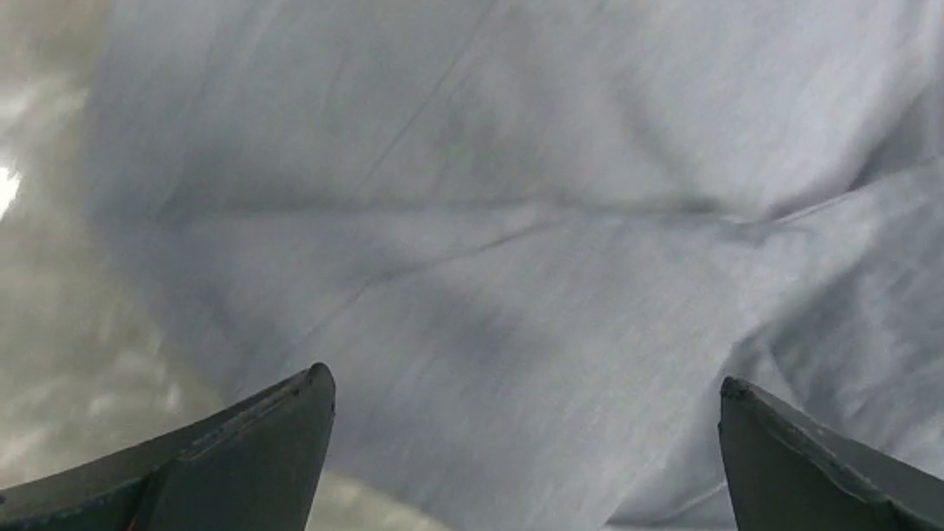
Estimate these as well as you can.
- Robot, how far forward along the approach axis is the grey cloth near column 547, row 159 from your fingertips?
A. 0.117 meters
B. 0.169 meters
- A
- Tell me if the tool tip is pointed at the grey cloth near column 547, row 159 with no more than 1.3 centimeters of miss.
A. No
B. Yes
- A
